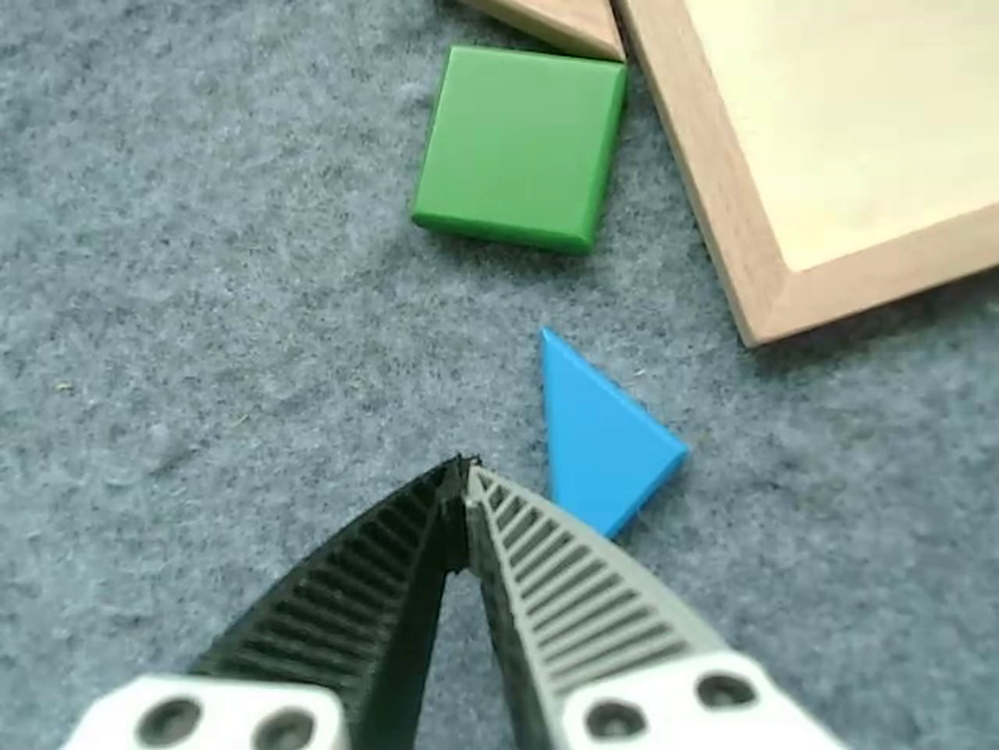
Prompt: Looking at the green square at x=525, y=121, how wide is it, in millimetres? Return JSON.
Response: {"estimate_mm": 35}

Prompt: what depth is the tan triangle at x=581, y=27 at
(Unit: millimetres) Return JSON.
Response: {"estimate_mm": 132}

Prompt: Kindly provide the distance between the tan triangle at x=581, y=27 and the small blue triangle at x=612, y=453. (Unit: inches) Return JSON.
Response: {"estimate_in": 3.1}

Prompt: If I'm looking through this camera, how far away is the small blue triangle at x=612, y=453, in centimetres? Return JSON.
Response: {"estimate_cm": 12.6}

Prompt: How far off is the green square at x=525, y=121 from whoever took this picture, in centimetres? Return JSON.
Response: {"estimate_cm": 13.3}

